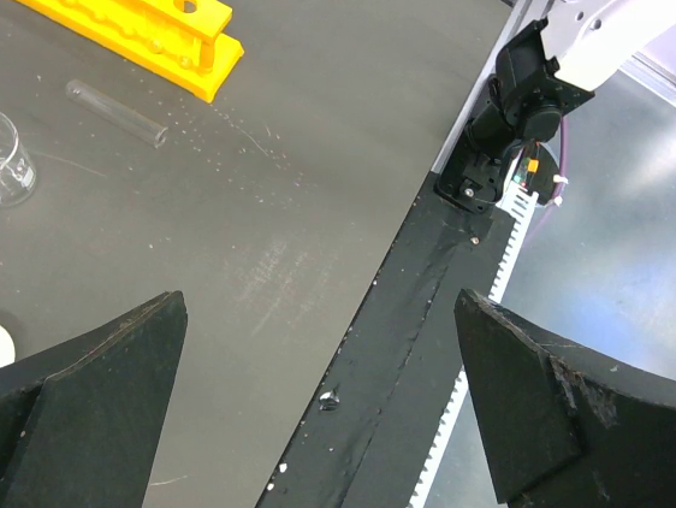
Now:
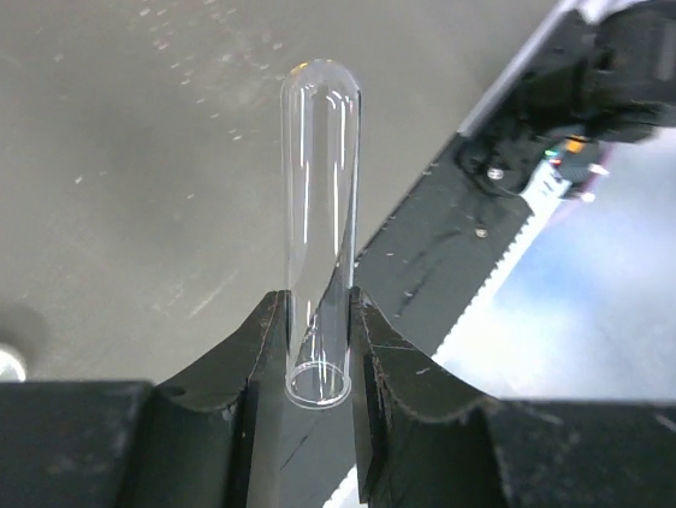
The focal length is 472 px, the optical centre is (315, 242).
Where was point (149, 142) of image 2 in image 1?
[198, 212]
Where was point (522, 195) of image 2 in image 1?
[501, 207]
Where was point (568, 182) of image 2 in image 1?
[537, 193]
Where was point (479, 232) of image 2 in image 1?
[473, 241]
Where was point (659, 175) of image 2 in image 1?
[618, 177]
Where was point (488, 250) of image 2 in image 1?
[487, 254]
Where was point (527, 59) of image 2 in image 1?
[467, 112]
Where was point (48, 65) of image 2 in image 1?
[125, 173]
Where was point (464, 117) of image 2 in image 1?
[434, 161]
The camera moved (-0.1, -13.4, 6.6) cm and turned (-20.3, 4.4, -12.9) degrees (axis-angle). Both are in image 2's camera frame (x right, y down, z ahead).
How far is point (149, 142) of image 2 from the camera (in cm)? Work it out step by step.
In image 1: (198, 212)
Lens distortion: small
Corrected for the turn = (198, 212) rotated by (20.3, -4.4, 12.9) degrees = (176, -4)
Disparity in y = -4 - 142 = -146 px
Pixels from centre = -4 - 242 = -246 px
Depth = (focal length * move down - pixels from centre * move ahead) / disparity = (472 * (-13.4) - (-246) * 6.6) / (-146) = (-6324.8 - (-1623.6)) / (-146) = -4701.2 / (-146) = 32.2 cm
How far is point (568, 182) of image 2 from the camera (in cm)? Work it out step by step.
In image 1: (537, 193)
Lens distortion: small
Corrected for the turn = (537, 193) rotated by (20.3, -4.4, 12.9) degrees = (536, 69)
Disparity in y = 69 - 182 = -113 px
Pixels from centre = 69 - 242 = -173 px
Depth = (focal length * move down - pixels from centre * move ahead) / disparity = (472 * (-13.4) - (-173) * 6.6) / (-113) = (-6324.8 - (-1141.8)) / (-113) = -5183 / (-113) = 45.9 cm
